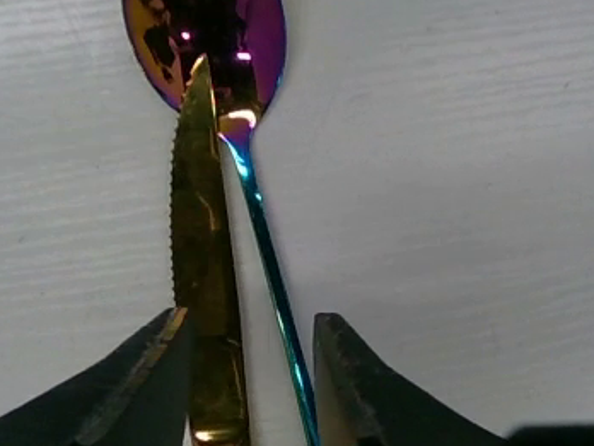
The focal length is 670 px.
Depth reading at point x=400, y=164?
189 mm

Find the depth of point x=543, y=332.
199 mm

Find the distance between point x=53, y=168 and the camera.
184 mm

How far from the camera would you say point x=244, y=106 is?
178 mm

how far away is point x=384, y=46 from the camera in this shot
183 mm

How far into the scene is point x=86, y=284, counting from the camera?
190 mm

